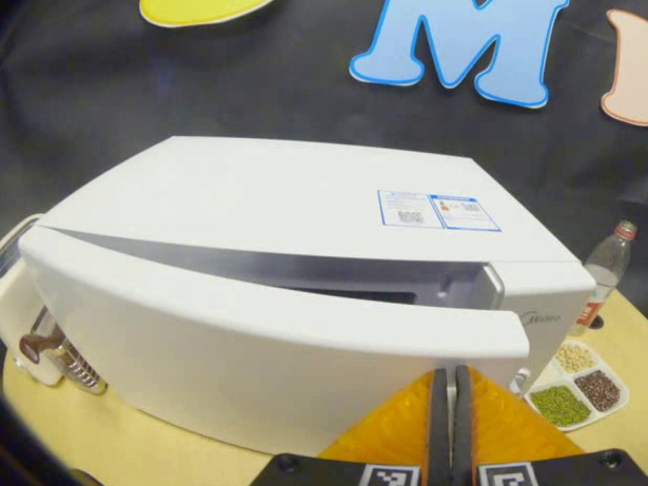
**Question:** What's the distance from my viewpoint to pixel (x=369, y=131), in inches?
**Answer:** 20.8 in

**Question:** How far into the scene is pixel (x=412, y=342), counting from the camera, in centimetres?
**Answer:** 12.9 cm

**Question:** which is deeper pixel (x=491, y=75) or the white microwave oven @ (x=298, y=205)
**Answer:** pixel (x=491, y=75)

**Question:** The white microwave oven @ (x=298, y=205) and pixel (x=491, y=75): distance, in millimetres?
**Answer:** 465 mm

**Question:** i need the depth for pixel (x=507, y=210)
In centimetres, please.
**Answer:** 25.4 cm

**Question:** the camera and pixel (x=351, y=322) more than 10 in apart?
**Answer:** no

